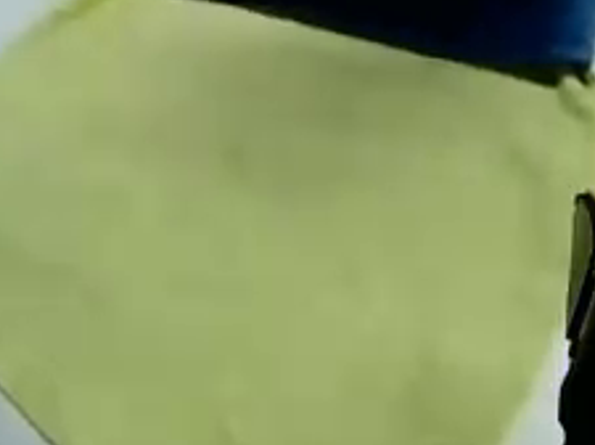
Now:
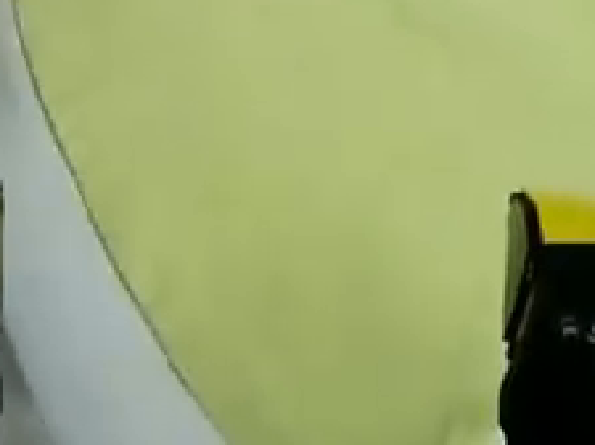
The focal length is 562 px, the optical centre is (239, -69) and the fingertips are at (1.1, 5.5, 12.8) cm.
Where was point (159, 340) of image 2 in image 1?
out of view
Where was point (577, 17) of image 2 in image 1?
[407, 116]
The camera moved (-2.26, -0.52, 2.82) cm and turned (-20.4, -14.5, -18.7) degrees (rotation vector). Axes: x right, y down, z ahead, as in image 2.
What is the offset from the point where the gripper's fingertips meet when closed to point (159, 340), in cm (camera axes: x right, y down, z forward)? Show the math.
Match in image 1: out of view, so can't triangulate
Depth ≈ 14.1 cm
Right of the camera ≈ -2.5 cm
Down from the camera ≈ 12.8 cm
Offset = (right, down, depth) − fingertips = (-2.5, 12.8, 14.1) − (1.1, 5.5, 12.8) = (-3.6, 7.3, 1.3) cm
Is that point where the fingertips would close? no
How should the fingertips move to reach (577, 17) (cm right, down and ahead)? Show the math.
Match in image 1: (407, 116)
Lens distortion: too large to triangulate
Depth ≈ 19.5 cm
Right of the camera ≈ 13.6 cm
Down from the camera ≈ 3.4 cm
Offset = (right, down, depth) − fingertips = (13.6, 3.4, 19.5) − (1.1, 5.5, 12.8) = (12.5, -2.1, 6.7) cm
Is that point where the fingertips would close? no
